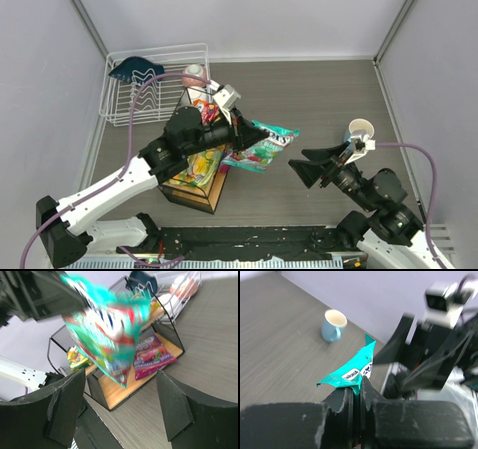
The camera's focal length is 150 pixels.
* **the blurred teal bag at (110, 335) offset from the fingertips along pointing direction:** 40 mm
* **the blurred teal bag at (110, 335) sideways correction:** 11 mm to the left
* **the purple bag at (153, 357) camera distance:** 454 mm
